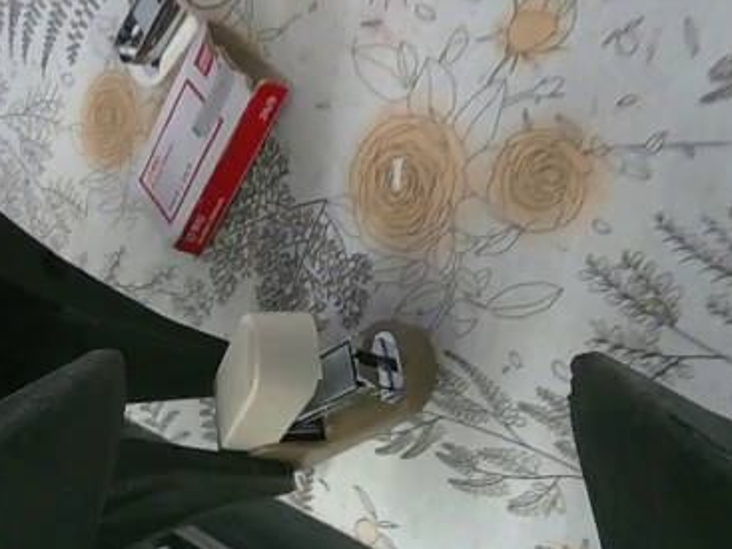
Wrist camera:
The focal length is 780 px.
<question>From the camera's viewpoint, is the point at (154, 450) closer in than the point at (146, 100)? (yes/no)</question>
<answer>Yes.</answer>
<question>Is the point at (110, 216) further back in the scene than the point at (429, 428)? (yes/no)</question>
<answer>Yes.</answer>
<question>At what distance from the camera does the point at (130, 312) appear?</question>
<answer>Around 21.3 cm.</answer>
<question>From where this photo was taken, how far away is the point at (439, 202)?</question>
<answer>Around 21.5 cm.</answer>
